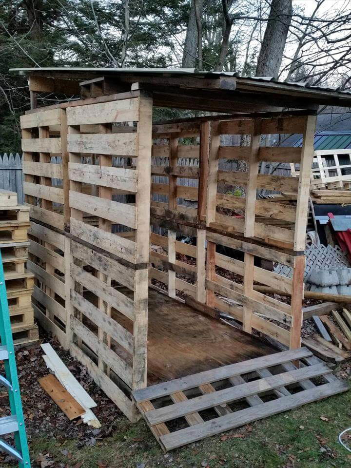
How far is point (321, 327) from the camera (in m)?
5.820
